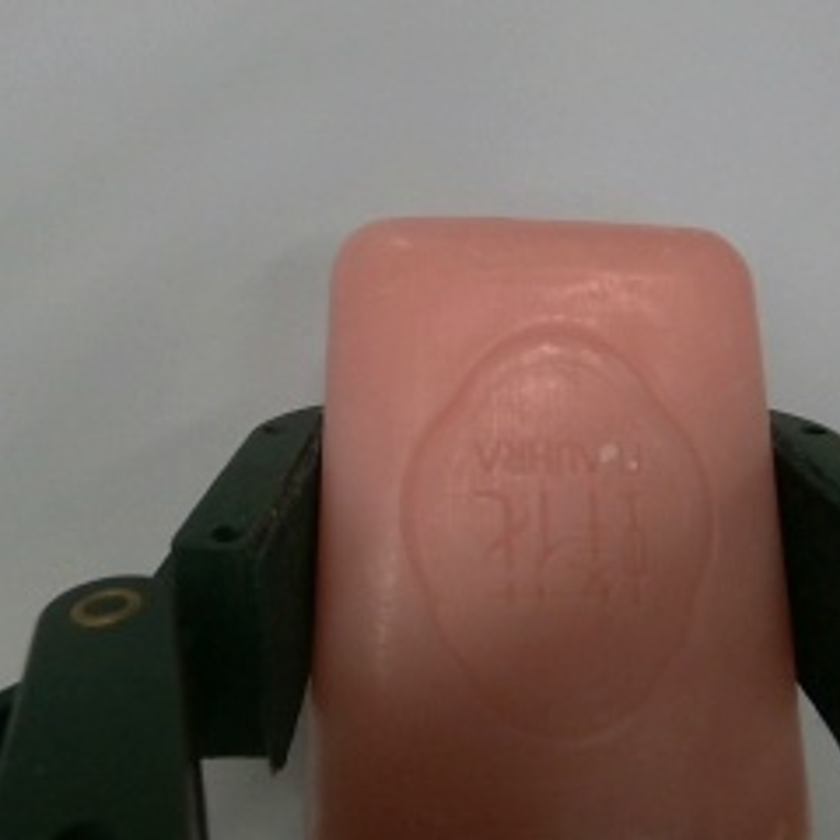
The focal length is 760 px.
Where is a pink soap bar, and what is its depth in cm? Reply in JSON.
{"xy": [554, 677], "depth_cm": 7.6}
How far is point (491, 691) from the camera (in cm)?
7.6
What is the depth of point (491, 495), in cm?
8.0
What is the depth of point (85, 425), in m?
0.11
